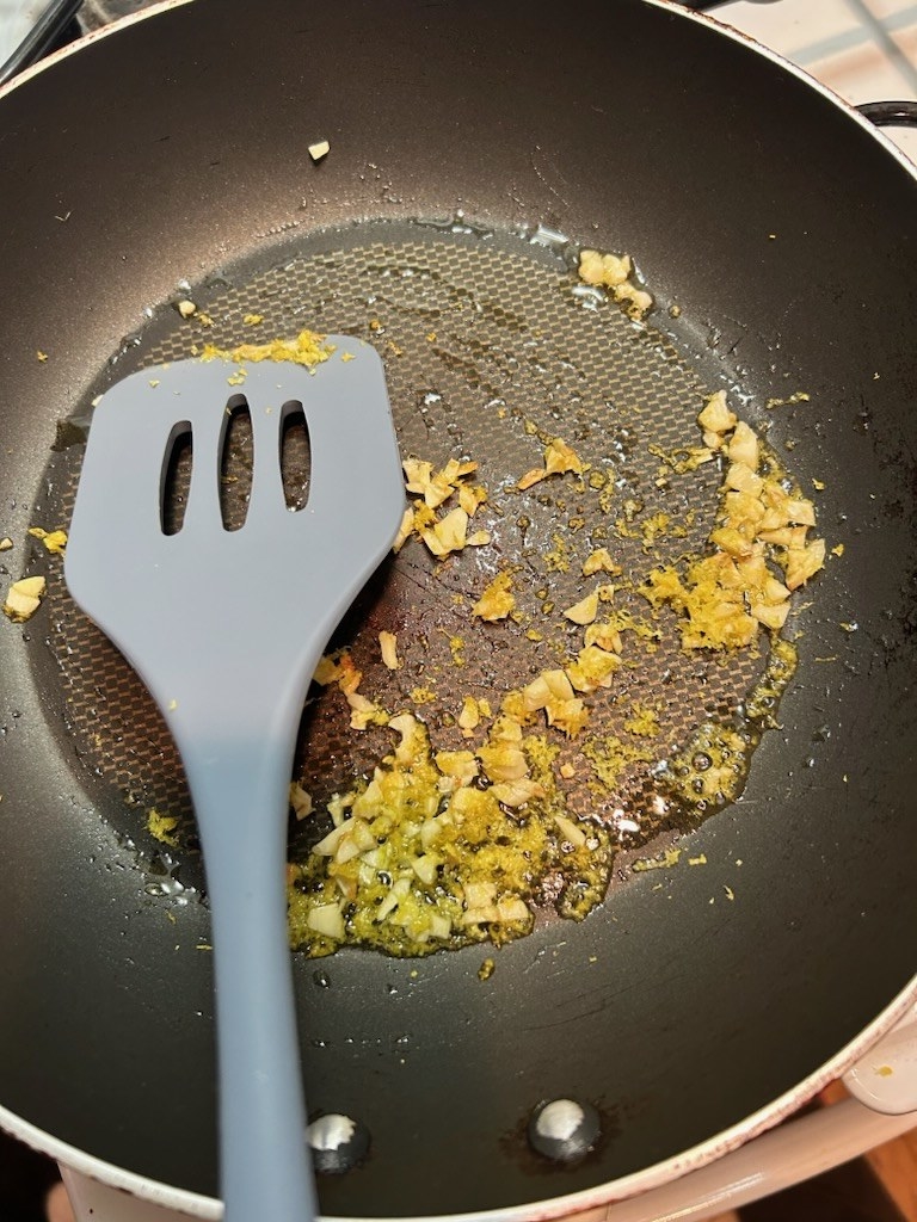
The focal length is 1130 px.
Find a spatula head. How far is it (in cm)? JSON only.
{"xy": [270, 542], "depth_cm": 27.2}
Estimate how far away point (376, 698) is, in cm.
29.6
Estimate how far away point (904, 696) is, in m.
0.288
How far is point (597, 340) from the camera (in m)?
0.333
